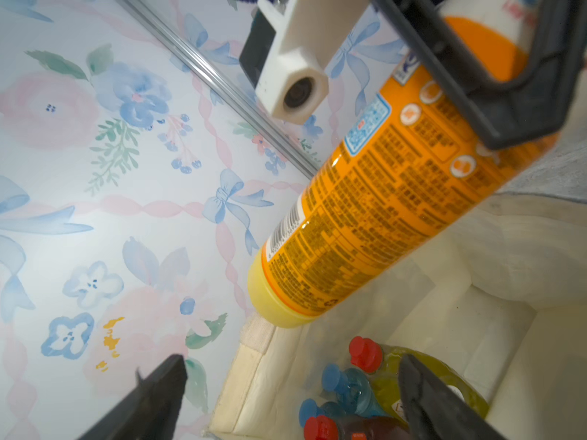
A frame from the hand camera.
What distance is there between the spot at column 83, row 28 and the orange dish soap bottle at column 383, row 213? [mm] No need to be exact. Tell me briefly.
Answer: Somewhere around 765 mm.
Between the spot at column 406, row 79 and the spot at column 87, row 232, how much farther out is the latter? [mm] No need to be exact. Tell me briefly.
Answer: by 340 mm
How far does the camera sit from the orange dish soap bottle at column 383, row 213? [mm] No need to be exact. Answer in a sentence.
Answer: That's 91 mm.
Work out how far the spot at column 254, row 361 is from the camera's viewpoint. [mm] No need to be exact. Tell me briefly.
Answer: About 277 mm from the camera.
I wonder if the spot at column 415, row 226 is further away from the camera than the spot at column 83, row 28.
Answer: no
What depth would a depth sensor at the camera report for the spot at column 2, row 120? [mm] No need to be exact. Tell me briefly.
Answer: 409 mm, roughly.
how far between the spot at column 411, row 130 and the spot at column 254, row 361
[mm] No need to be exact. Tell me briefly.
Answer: Best guess: 278 mm.
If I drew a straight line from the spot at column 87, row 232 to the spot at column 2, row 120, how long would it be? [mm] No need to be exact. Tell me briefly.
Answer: Around 220 mm, point to point.
